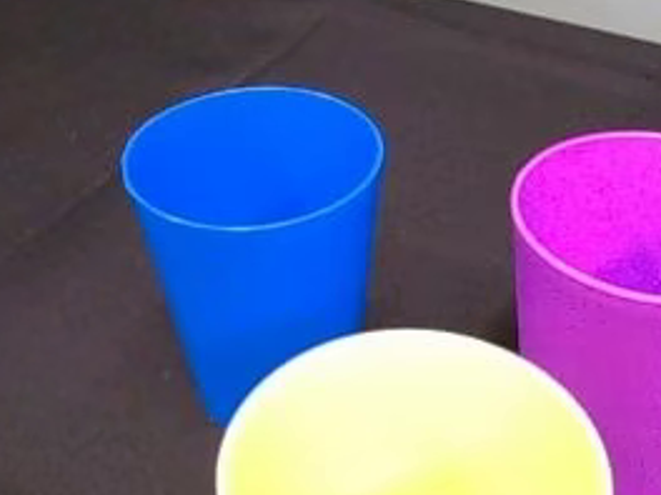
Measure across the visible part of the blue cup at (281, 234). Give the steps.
Real size ≈ 5.5 cm
Edge pixels: (160, 278), (377, 200)
Size in the image = sqrt((377 - 160)^2 + (278 - 200)^2) = 231 px
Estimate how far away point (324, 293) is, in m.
0.236
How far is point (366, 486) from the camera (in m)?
0.187
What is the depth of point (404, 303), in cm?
31.7
